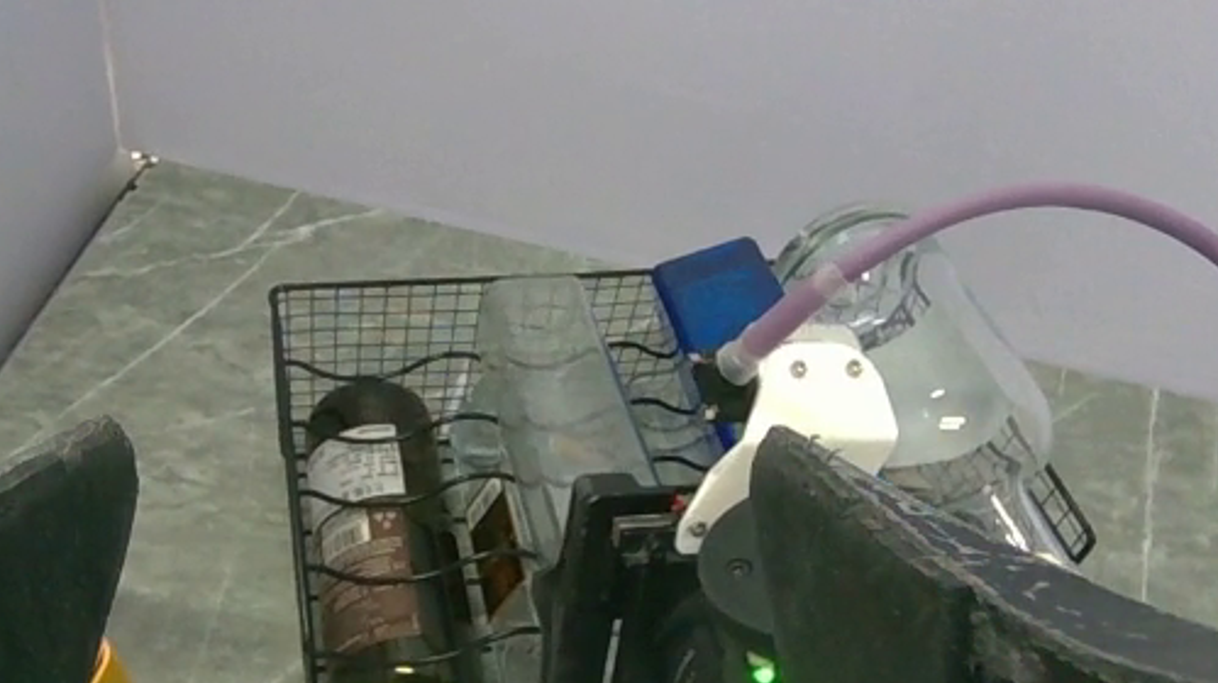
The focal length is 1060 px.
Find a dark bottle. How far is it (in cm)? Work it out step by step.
Location: (406, 659)
Endpoints: (326, 647), (469, 624)
Apparent size = √((469 − 326)² + (647 − 624)²) = 145 px
True size ≈ 7.0 cm
Depth = focal length × true size / apparent size = 1060 × 7.0 / 145 = 51.2 cm
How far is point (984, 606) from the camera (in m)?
0.083
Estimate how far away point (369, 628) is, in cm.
49.1
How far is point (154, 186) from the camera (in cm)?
80.4
